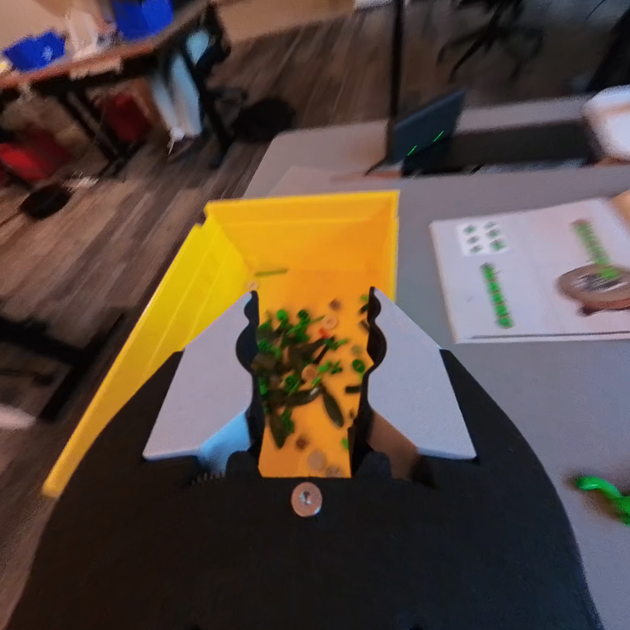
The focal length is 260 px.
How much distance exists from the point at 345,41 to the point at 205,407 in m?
4.02

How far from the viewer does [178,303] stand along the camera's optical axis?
26.6 centimetres

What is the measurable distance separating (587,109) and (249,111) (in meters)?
2.32

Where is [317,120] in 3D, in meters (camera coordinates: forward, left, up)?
(2.067, -0.017, 1.518)

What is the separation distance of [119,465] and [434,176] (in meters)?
0.49

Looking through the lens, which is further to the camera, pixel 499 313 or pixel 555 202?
pixel 555 202

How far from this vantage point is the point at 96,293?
1.57m

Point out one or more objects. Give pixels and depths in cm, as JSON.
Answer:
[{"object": "open booklet", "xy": [532, 272], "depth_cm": 28.9}, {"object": "yellow bin", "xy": [218, 259], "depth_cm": 32.0}]

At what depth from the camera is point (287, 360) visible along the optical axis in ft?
0.95

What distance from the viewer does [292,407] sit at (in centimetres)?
26.8

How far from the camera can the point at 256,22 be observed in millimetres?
3837

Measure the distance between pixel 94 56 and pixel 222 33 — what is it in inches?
44.86

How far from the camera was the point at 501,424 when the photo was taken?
0.07 m

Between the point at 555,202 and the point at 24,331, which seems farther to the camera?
the point at 24,331

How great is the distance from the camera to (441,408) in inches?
2.81

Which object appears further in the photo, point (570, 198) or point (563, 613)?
point (570, 198)

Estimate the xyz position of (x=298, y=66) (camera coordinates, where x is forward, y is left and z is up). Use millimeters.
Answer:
(2712, 170, 2547)

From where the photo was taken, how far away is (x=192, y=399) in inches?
2.93
